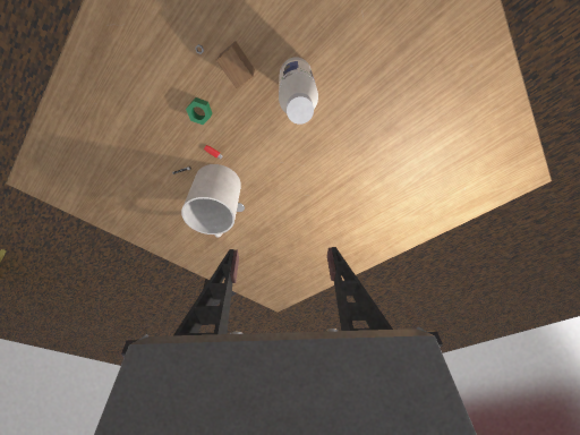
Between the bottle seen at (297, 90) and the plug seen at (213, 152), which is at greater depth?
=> The plug
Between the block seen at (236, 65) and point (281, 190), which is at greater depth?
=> Point (281, 190)
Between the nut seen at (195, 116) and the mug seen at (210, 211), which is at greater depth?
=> The mug
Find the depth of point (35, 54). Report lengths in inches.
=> About 45.6 in
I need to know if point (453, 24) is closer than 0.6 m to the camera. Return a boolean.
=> True
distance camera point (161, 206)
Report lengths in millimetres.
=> About 549 mm
